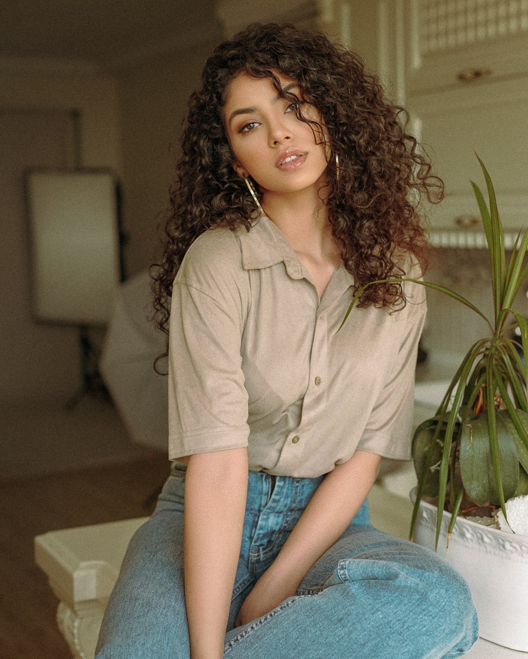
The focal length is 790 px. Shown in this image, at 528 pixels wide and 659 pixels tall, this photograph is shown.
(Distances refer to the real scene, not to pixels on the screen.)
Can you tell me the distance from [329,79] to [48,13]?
412 centimetres

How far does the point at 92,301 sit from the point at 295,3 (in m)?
3.31

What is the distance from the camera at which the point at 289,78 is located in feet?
4.26

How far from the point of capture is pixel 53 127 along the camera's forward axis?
6.56 metres

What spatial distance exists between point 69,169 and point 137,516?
3.60 meters

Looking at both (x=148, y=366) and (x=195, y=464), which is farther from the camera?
(x=148, y=366)

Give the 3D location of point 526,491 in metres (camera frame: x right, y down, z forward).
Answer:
(0.41, 0.25, 1.24)

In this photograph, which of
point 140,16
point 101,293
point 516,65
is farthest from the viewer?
point 101,293

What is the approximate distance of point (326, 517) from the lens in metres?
1.35

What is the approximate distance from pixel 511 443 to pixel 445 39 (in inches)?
67.0

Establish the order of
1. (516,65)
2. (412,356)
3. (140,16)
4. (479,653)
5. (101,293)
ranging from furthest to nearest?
(101,293) > (140,16) > (516,65) > (412,356) > (479,653)

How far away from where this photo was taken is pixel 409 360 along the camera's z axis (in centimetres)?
143

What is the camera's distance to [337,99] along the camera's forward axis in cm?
133

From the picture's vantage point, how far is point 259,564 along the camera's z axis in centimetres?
137

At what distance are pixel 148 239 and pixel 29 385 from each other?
171cm

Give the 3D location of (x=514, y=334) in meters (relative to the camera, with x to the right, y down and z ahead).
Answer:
(0.78, 0.02, 2.47)

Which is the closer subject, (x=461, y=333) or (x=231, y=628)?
(x=231, y=628)

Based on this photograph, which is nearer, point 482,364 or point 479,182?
point 482,364

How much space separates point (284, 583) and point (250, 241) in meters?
0.57

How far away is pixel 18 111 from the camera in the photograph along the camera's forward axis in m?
6.44

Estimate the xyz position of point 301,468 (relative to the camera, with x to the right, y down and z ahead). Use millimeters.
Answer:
(65, 242, 1368)

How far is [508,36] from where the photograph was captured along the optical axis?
2.24 meters

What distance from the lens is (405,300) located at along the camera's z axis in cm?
140
